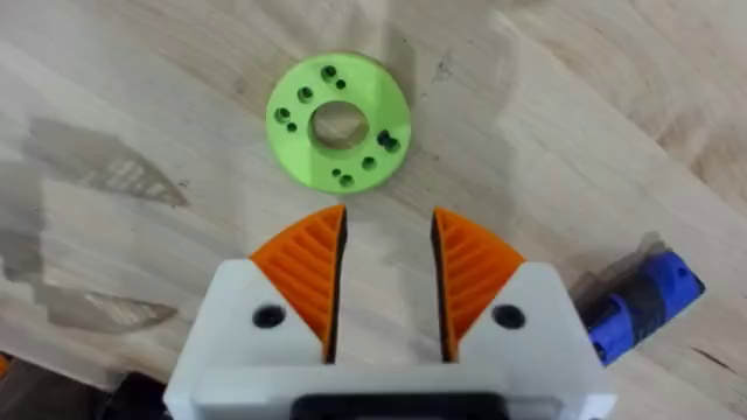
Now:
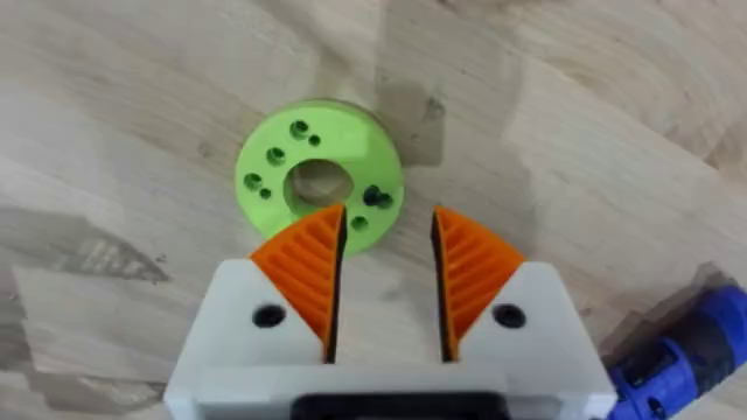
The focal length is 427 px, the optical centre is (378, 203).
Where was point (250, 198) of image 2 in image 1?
[277, 131]
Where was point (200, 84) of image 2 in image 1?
[244, 26]
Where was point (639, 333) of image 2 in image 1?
[591, 291]
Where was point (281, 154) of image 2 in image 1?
[310, 94]
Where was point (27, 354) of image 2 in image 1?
[39, 265]
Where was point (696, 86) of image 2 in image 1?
[655, 77]
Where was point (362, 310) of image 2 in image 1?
[357, 250]
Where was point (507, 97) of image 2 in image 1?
[504, 68]
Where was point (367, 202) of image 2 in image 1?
[378, 144]
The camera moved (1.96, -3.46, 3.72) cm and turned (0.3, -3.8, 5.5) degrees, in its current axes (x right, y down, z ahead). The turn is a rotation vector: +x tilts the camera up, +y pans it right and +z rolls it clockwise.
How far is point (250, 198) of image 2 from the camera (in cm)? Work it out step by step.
Same point in image 1: (277, 131)
Lens distortion: small
With the camera's turn undone = (277, 131) rotated by (-0.3, 3.8, -5.5) degrees = (300, 143)
Disparity in y = 143 - 198 = -55 px
Pixels from centre = 143 - 203 = -60 px
Depth = (focal length × move down - pixels from centre × move ahead) / disparity = (427 × (-3.46) - (-60) × 3.72) / (-55) = (-1477.42 - (-223.2)) / (-55) = -1254.22 / (-55) = 22.8 cm
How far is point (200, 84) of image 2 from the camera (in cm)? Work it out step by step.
Same point in image 1: (244, 26)
Lens distortion: small
With the camera's turn undone = (244, 26) rotated by (-0.3, 3.8, -5.5) degrees = (259, 44)
Disparity in x = 259 - 200 = 59 px
Pixels from centre = 259 - 378 = -119 px
Depth = (focal length × move right - pixels from centre × move ahead) / disparity = (427 × 1.96 - (-119) × 3.72) / 59 = (836.92 - (-442.68)) / 59 = 1279.6 / 59 = 21.7 cm
